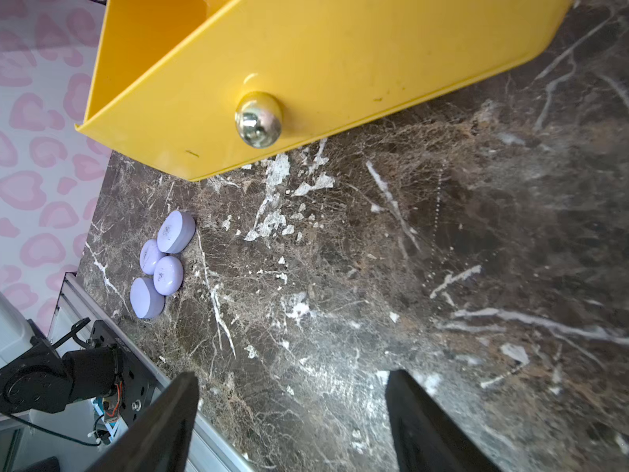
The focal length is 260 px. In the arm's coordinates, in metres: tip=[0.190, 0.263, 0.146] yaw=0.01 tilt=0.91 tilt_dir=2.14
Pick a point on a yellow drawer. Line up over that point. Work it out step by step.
Yellow drawer: pixel (321, 61)
Where the gripper would land: (390, 349)
Offset right in the picture ~ 0.022 m (measured parallel to the ground, though from here the point appears left of the landing spot)
Offset up in the picture ~ 0.113 m
Picture right, in the arm's axes = (cos(yaw), sin(yaw)) = (cos(0.01), sin(0.01)) = (1.000, 0.010)
Picture up, in the arm's axes = (-sin(yaw), cos(yaw)) = (-0.010, 1.000)
Move = offset right * picture right + offset up * picture up = 0.022 * (1.000, 0.010) + 0.113 * (-0.010, 1.000) = (0.021, 0.113) m
Target = tip + move = (0.190, 0.263) + (0.021, 0.113) = (0.211, 0.376) m
Distance to move = sqrt(0.021**2 + 0.113**2) = 0.115 m
Lined up before the move (within 0.02 m)? 0.115 >= 0.02, so no
